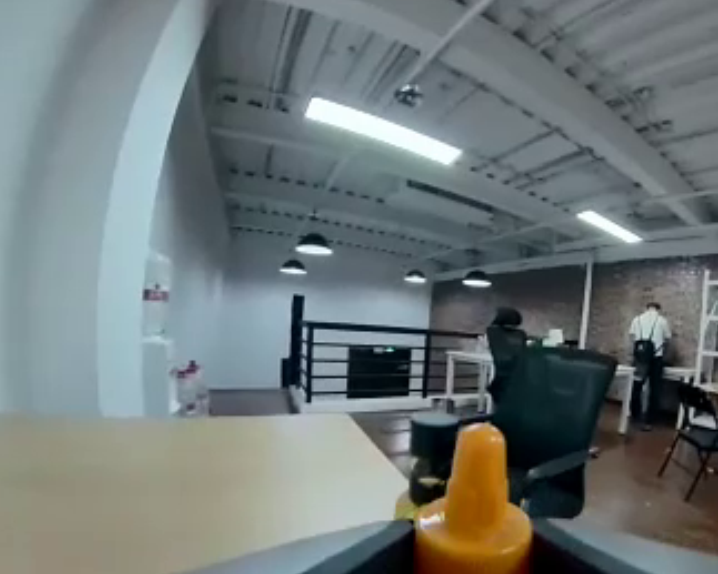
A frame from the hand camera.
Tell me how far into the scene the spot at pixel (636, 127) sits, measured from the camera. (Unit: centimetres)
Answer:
~214.9cm.
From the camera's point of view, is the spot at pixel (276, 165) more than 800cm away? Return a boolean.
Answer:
False
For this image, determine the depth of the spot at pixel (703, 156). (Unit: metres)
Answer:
~2.036m.
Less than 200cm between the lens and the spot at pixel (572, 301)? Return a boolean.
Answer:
False
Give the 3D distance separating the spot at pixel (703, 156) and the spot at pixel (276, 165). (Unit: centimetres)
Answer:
~473.1cm.
